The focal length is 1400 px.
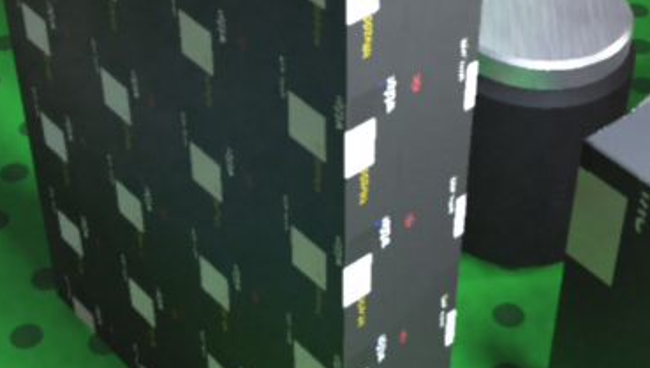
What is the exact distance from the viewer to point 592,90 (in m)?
0.596

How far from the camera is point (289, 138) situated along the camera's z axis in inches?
16.24

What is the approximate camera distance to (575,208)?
0.493 meters

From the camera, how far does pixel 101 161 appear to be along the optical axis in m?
0.535

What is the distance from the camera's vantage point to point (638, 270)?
0.480 metres

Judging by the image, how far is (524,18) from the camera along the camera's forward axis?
0.606 metres
